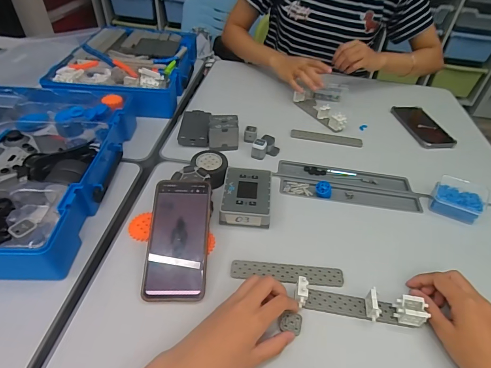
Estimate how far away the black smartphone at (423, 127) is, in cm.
72.4
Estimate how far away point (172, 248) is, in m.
0.410
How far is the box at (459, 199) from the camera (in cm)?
52.5
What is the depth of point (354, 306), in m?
0.369
